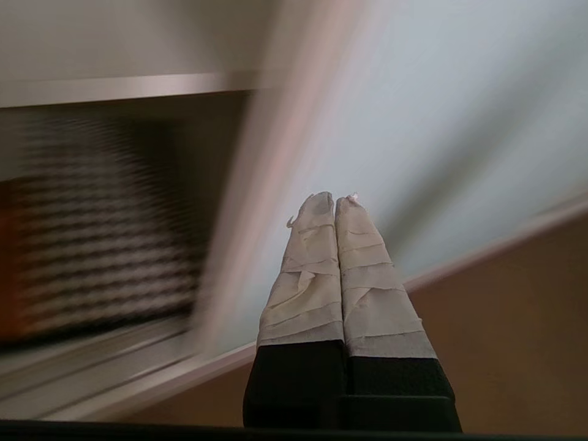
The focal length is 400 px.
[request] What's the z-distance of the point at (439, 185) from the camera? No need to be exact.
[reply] roughly 50 cm
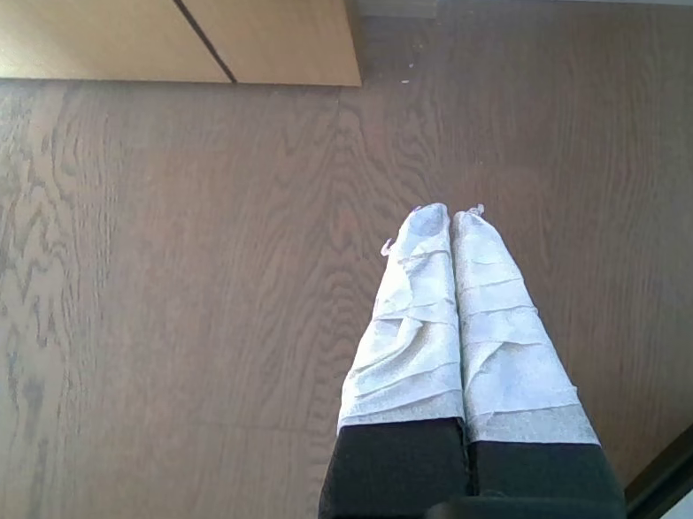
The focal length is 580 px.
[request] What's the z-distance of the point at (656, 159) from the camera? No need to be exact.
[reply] roughly 68 cm
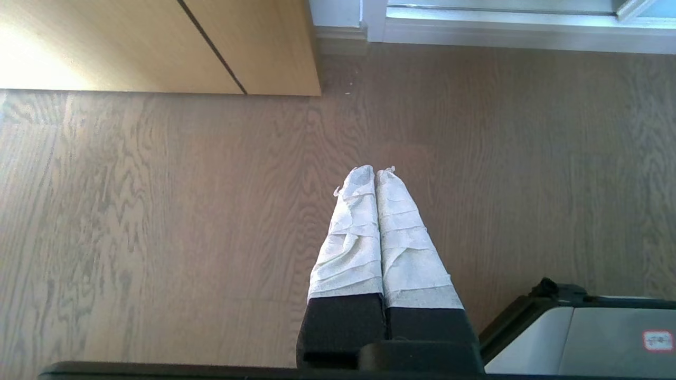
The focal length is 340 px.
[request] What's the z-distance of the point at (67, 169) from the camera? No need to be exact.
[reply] roughly 73 cm
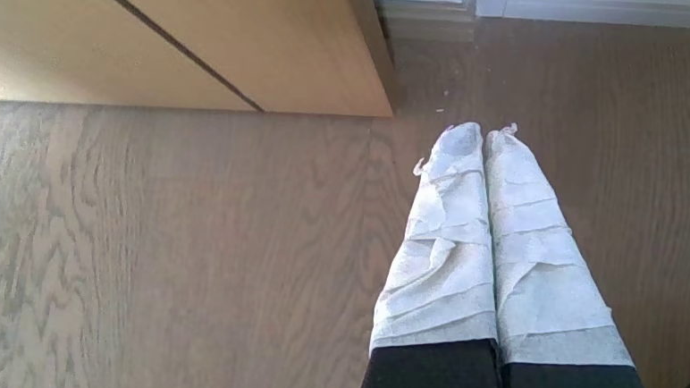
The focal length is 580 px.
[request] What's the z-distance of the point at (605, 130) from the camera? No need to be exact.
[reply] roughly 66 cm
